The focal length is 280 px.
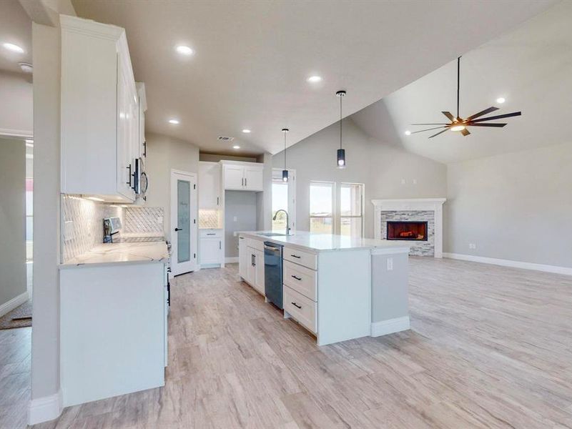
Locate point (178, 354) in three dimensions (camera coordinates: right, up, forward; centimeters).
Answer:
(-94, -123, 246)

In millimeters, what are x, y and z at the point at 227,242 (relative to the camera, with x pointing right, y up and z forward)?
(-1435, -694, 6913)

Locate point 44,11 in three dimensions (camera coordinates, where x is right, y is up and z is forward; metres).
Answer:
(-1.35, 1.14, 1.57)

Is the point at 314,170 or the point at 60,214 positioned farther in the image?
the point at 314,170

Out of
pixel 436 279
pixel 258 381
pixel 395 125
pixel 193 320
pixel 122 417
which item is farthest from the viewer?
pixel 395 125

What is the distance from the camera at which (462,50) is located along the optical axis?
246cm

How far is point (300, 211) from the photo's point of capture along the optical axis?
7639 millimetres

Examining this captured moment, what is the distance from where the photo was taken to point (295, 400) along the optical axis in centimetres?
184

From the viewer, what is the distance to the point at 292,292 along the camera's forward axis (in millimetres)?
3088

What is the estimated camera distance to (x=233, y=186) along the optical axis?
6.27 metres

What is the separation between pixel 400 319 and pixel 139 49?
3.60m

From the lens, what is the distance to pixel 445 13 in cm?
200

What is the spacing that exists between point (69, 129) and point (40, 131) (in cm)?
15

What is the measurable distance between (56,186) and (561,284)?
23.3 ft

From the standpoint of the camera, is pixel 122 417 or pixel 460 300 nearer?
pixel 122 417

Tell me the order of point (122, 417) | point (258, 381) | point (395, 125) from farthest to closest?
point (395, 125), point (258, 381), point (122, 417)

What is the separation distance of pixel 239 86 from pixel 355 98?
1418 millimetres

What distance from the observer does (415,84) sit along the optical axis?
570cm

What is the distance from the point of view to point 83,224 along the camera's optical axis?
7.92 ft

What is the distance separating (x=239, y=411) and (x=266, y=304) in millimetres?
2048

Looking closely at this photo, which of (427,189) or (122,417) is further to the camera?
(427,189)

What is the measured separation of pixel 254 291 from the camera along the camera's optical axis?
4452 millimetres

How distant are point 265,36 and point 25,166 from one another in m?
3.79
